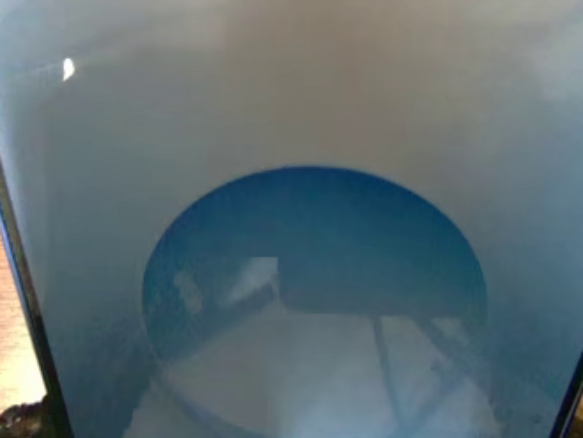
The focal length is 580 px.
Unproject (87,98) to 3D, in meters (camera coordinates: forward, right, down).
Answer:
(0.062, -0.022, -0.013)

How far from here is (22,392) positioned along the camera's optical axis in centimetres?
27.4

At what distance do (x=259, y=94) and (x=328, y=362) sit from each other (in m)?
0.04

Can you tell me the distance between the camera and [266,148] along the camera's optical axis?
0.06 meters

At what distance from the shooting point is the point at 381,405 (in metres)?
0.08

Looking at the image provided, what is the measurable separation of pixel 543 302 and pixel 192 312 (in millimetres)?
44

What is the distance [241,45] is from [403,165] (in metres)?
0.02

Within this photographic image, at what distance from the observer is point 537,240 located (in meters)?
0.07

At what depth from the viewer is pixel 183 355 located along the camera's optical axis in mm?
75

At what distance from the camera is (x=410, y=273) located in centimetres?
6.9

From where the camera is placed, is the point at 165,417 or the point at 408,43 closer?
the point at 408,43

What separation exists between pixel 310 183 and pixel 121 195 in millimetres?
22

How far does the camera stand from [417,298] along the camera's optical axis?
7.1 cm

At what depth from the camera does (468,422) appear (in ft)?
0.26

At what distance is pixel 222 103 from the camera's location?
0.06m

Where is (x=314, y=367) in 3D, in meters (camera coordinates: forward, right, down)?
(0.075, 0.003, 0.020)

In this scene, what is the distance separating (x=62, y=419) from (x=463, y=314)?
0.06m

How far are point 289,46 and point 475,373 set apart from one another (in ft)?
0.16

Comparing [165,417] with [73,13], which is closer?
[73,13]

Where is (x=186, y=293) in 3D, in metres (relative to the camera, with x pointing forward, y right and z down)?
(0.071, -0.013, 0.009)
